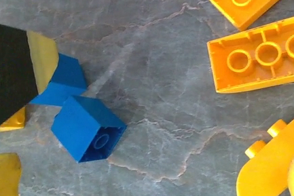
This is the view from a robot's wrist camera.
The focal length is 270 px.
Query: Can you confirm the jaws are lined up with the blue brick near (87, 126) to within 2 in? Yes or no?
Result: No
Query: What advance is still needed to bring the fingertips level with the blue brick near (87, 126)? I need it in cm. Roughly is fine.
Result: The blue brick near (87, 126): 8 cm.
